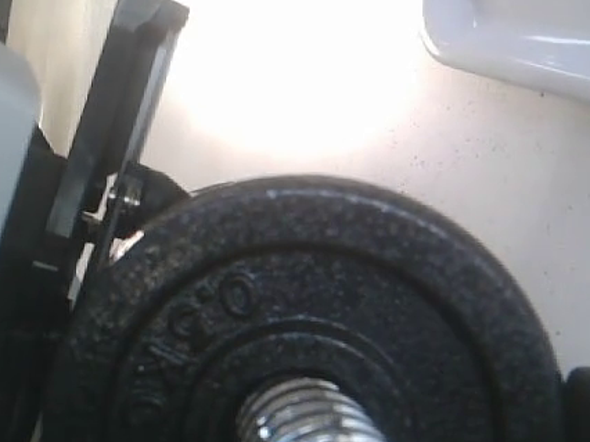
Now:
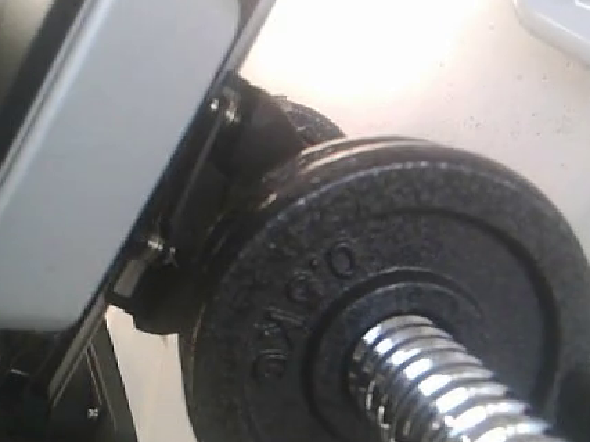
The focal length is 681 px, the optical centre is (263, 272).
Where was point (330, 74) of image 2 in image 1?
[287, 150]
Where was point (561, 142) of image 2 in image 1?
[498, 158]
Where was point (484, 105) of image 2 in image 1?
[423, 143]
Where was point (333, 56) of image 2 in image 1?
[286, 133]
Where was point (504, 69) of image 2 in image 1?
[434, 105]
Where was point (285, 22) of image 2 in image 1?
[241, 114]
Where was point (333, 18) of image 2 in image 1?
[279, 99]
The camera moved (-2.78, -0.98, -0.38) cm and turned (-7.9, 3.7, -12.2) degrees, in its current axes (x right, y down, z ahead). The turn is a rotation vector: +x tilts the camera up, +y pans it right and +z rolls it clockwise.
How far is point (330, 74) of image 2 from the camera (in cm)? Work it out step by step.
Same point in image 1: (287, 150)
Lens distortion: small
Corrected for the turn = (287, 150) rotated by (7.9, -3.7, 12.2) degrees = (280, 54)
Shift in x = 280 - 330 = -50 px
Pixels from centre = 280 - 263 = 17 px
Depth = (focal length * move right - pixels from centre * move ahead) / shift = (681 * (-2.78) - 17 * (-0.38)) / (-50) = (-1893.18 - (-6.46)) / (-50) = -1886.72 / (-50) = 37.7 cm
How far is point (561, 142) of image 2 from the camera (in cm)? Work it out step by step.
Same point in image 1: (498, 158)
Lens distortion: small
Corrected for the turn = (498, 158) rotated by (7.9, -3.7, 12.2) degrees = (485, 112)
Shift in x = 485 - 561 = -76 px
Pixels from centre = 485 - 263 = 222 px
Depth = (focal length * move right - pixels from centre * move ahead) / shift = (681 * (-2.78) - 222 * (-0.38)) / (-76) = (-1893.18 - (-84.36)) / (-76) = -1808.82 / (-76) = 23.8 cm
